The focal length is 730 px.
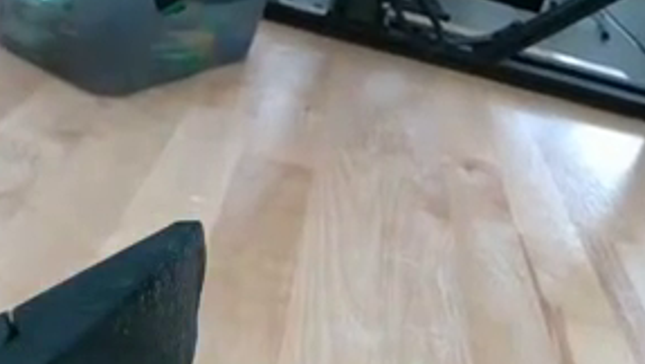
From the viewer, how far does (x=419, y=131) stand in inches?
22.73

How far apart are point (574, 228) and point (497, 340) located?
0.16 metres

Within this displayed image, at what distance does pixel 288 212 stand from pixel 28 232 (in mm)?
141

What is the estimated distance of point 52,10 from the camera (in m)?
0.48

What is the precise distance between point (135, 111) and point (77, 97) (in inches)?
1.51

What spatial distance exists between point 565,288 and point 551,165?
0.575ft

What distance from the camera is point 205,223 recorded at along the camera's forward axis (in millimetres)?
403

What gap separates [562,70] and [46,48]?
0.53 metres

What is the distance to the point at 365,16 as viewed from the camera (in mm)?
737

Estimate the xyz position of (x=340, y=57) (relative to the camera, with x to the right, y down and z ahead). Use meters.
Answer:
(0.018, -0.119, 0.686)

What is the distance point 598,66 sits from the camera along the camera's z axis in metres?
0.83

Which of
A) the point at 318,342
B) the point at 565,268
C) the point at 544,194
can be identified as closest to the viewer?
the point at 318,342

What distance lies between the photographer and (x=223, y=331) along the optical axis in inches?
13.22

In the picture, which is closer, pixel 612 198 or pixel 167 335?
pixel 167 335

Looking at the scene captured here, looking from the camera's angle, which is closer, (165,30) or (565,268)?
(565,268)

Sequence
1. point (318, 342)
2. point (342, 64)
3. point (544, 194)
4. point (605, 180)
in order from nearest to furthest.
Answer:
point (318, 342) < point (544, 194) < point (605, 180) < point (342, 64)

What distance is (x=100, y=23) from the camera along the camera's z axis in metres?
0.47

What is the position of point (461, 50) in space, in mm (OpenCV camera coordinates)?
(143, -134, 728)

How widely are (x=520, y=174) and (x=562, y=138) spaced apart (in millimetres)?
117

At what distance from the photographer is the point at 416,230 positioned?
451 mm

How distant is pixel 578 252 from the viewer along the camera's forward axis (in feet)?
1.55

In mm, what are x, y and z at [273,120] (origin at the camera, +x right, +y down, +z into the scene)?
(-35, -46, 535)

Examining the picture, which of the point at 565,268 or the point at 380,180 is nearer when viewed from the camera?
the point at 565,268
